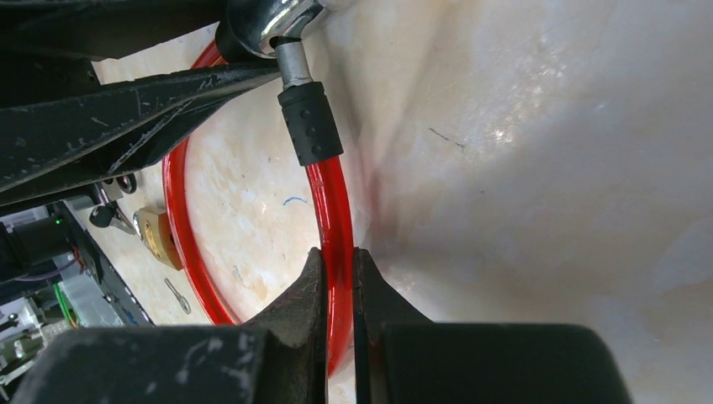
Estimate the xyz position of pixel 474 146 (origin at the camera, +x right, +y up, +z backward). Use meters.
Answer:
(0.035, 0.017, -0.107)

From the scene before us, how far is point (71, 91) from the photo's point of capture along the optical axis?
138mm

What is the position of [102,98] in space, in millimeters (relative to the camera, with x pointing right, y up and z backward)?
(-74, 31, -104)

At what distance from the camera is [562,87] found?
0.087 m

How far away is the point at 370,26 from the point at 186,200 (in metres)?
0.195

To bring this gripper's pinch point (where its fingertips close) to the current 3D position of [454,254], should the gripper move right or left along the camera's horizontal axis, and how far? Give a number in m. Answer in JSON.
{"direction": "right", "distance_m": 0.038}

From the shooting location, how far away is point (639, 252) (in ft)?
0.292

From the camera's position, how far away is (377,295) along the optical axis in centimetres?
9.3

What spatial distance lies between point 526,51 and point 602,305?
0.071 meters

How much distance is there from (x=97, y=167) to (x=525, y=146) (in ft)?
0.481

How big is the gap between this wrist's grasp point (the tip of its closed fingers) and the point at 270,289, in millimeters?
93

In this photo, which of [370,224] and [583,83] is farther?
[370,224]

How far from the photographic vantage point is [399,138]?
0.402ft

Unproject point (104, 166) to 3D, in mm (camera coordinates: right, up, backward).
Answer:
(-95, 15, -136)

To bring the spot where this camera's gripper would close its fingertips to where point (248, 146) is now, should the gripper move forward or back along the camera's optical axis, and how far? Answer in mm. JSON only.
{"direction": "forward", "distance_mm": 34}

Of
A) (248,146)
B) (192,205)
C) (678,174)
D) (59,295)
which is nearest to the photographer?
(678,174)

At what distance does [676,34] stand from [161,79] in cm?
13.2

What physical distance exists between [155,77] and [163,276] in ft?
0.990

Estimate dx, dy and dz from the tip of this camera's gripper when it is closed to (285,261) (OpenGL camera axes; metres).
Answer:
(-0.035, -0.010, -0.049)

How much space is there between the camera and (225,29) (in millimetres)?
124

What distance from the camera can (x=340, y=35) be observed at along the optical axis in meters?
0.124

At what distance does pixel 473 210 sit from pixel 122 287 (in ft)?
1.791

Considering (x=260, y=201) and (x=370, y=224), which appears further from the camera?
(x=260, y=201)

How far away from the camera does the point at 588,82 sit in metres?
0.084

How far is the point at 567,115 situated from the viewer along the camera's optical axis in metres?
0.089

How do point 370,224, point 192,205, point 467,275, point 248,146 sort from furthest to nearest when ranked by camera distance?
point 192,205, point 248,146, point 370,224, point 467,275

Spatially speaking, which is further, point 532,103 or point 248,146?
point 248,146
